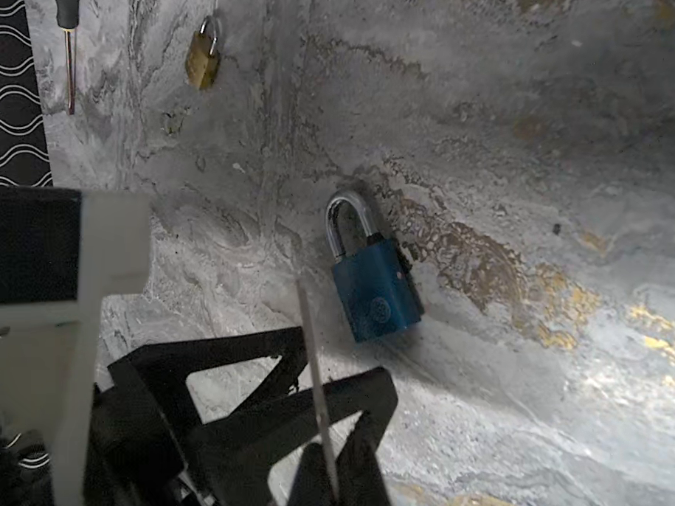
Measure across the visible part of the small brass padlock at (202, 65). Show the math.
Physical size ≈ 3.8 cm
Opposite edges: (202, 23), (202, 89)
Apparent size = 89 - 23 = 66 px
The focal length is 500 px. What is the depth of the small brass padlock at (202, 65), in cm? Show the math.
Distance from the camera = focal length · physical size / apparent size = 500 · 3.8 / 66 = 28.8 cm
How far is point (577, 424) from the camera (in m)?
0.161
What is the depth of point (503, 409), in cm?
18.2
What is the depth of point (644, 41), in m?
0.133
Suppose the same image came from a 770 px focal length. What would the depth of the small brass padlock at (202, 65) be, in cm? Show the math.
Distance from the camera = focal length · physical size / apparent size = 770 · 3.8 / 66 = 44.3 cm
